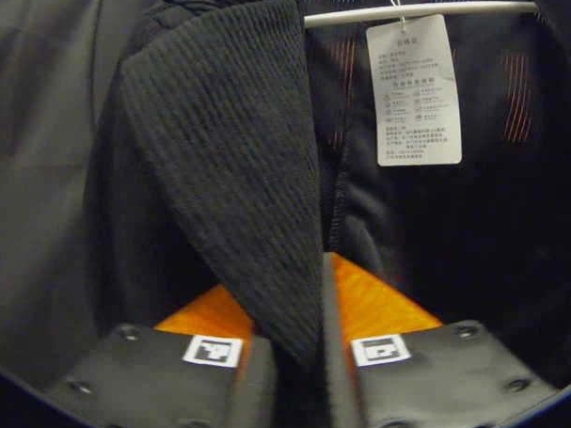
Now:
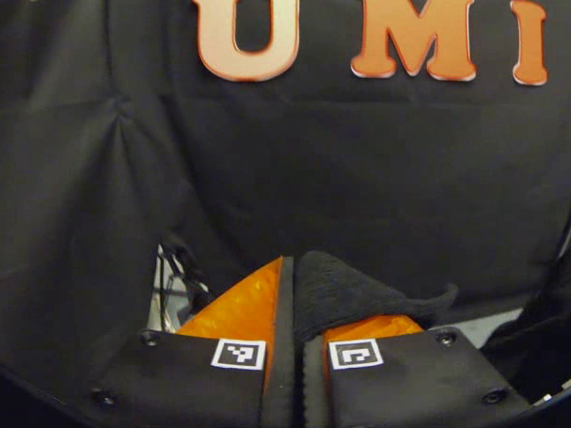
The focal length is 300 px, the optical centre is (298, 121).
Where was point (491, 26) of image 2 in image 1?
hidden
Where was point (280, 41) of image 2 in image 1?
hidden
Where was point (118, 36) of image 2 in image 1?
[103, 98]
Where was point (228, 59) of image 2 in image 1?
hidden
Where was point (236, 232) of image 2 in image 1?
hidden
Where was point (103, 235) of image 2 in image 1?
[85, 291]
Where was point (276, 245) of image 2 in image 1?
hidden
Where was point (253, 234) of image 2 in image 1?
hidden
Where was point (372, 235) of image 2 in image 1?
hidden
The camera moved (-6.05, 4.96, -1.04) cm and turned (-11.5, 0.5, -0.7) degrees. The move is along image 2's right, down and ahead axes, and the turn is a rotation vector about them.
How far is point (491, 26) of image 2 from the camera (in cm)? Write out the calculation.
In image 1: hidden, so can't triangulate
Depth by eye ~ 66.0 cm
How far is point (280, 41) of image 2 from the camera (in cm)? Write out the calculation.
In image 1: hidden, so can't triangulate
Depth by eye ~ 71.8 cm
